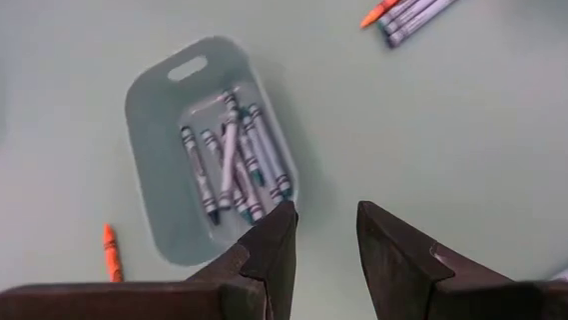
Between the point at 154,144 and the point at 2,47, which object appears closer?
the point at 154,144

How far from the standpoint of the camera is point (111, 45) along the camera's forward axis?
0.343 meters

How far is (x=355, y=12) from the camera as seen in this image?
27.6 centimetres

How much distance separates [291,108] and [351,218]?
102 mm

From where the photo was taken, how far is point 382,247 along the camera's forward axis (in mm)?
80

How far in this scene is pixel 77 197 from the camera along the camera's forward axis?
0.306 m

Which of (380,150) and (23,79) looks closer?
(380,150)

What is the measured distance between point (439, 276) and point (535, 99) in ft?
0.746

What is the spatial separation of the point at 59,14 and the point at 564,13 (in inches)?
19.25

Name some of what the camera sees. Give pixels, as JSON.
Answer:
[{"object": "clear-grey tray", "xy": [165, 109]}]

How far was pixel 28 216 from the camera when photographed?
1.035 feet

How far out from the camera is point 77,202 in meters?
0.304

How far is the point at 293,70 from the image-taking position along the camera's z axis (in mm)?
279

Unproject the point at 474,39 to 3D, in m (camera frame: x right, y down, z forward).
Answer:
(0.147, -0.093, 0.241)

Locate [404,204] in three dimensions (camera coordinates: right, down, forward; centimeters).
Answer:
(8.6, 3.2, 22.7)

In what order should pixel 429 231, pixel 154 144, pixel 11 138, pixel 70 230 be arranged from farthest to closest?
pixel 11 138, pixel 70 230, pixel 154 144, pixel 429 231

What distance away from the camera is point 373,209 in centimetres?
9.7

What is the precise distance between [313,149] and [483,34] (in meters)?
0.157
